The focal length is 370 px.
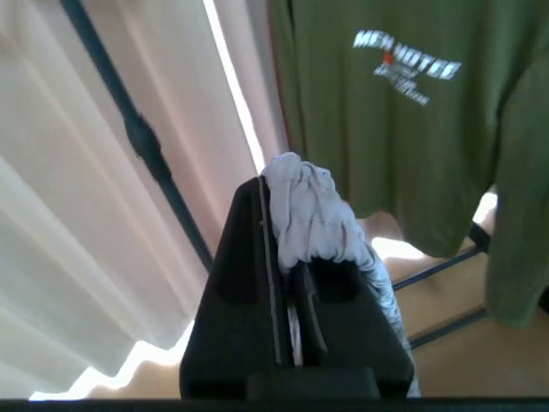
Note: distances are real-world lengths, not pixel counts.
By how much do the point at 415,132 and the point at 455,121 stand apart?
0.06 meters

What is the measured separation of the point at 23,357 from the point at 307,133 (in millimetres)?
849

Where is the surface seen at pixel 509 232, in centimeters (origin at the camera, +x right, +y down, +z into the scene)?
(33.3, 3.8, 54.8)

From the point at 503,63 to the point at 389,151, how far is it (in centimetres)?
24.2

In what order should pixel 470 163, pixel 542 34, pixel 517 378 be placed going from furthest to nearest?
pixel 517 378
pixel 470 163
pixel 542 34

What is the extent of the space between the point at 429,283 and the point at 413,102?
750mm

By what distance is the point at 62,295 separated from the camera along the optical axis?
0.79m

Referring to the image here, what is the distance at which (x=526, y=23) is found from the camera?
0.39 meters

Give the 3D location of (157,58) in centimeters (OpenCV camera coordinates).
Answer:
(-19.5, -24.3, 59.0)

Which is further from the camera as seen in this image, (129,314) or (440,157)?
(129,314)

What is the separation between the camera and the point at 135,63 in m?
0.59

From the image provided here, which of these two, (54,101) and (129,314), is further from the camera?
(129,314)

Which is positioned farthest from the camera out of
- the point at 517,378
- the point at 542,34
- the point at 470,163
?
the point at 517,378

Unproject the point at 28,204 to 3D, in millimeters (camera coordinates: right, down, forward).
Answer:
(-428, -3, 599)

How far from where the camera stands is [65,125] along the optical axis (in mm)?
596

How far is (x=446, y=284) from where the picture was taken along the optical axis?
1.12 m

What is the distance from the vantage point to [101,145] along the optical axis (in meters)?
0.64

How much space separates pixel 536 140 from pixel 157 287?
0.87 meters

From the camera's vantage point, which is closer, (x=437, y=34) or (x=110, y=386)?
(x=437, y=34)

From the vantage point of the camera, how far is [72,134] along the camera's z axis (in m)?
0.61

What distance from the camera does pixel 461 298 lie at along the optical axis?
1.08 metres

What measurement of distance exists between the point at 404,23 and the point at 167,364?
43.21 inches

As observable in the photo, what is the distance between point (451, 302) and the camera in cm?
108.1
